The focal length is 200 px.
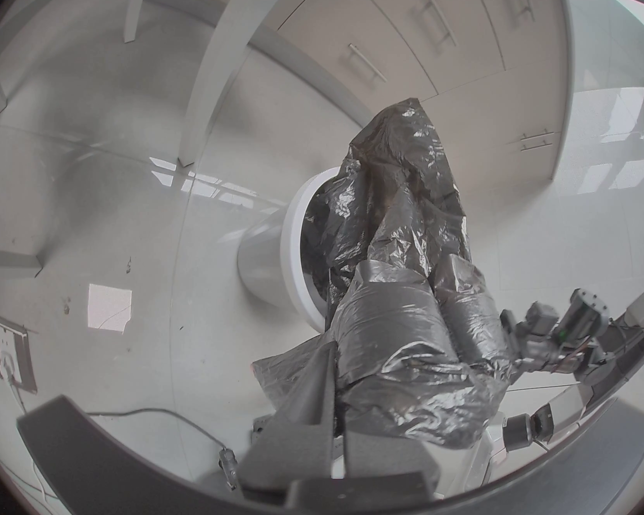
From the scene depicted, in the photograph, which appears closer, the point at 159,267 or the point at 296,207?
the point at 296,207

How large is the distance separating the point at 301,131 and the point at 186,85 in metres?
0.32

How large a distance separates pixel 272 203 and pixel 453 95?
2.097 ft

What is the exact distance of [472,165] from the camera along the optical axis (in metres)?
0.74

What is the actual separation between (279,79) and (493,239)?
4.042ft

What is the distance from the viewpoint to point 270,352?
0.42m

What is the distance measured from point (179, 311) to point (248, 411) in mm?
262

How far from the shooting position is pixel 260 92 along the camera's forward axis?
42.0 centimetres

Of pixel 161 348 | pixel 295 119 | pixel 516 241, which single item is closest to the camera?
pixel 161 348

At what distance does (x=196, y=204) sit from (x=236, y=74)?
36.7cm

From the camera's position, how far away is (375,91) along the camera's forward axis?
1.581ft

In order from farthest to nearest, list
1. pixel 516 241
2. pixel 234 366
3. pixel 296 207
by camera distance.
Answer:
pixel 516 241
pixel 234 366
pixel 296 207

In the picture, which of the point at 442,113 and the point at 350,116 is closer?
the point at 442,113

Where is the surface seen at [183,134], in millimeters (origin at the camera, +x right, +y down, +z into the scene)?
(-216, -183, 239)

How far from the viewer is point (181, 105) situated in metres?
0.30

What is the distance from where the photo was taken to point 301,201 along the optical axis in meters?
0.20

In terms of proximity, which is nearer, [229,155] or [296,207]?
[296,207]

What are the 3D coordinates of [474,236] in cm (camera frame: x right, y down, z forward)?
(87.2, -10.9, 95.9)

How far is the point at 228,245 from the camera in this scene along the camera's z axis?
37.6 centimetres

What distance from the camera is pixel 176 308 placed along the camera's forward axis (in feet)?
1.00

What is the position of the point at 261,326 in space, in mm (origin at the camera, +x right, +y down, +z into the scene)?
(-130, 148, 411)

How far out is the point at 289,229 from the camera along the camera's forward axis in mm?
194

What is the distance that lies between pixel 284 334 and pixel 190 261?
0.834 ft
